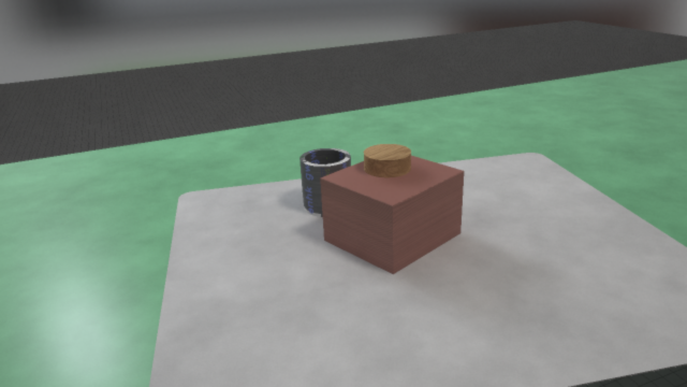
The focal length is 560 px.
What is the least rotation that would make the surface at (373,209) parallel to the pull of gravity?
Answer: 0 degrees
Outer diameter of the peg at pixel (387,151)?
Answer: 0.040 m
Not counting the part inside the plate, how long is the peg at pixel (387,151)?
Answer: 0.015 m
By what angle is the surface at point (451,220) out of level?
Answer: 90 degrees
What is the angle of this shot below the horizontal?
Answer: 24 degrees
